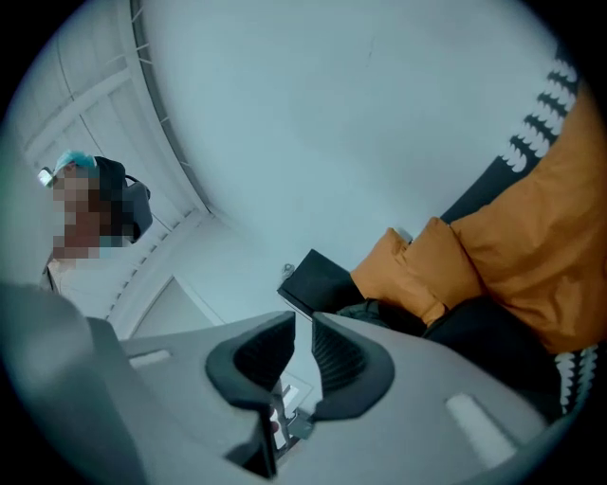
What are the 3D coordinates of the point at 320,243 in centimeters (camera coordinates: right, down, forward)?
(13.4, 2.2, 116.4)

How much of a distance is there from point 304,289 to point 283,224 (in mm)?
606

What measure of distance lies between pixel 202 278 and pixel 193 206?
1.345 m

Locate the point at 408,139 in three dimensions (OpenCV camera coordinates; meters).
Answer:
(0.338, -0.330, 0.342)

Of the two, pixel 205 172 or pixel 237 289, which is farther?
pixel 237 289

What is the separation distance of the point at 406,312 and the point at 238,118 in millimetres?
1355

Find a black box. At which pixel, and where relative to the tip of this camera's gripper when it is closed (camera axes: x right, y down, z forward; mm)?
(319, 278), offset (134, 262, 1053)

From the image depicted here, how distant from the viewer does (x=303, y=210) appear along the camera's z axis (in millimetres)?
973

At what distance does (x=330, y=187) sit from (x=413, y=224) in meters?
0.430

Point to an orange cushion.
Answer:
(531, 238)

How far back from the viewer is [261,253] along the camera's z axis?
2070 millimetres

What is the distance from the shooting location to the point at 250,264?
1.981m

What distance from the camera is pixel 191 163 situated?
1534 millimetres

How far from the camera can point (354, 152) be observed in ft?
1.616

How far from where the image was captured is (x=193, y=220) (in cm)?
218.5

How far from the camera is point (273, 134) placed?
24.96 inches

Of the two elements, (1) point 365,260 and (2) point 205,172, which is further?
(2) point 205,172

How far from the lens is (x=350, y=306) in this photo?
659 millimetres

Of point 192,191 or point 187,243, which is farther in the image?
point 187,243
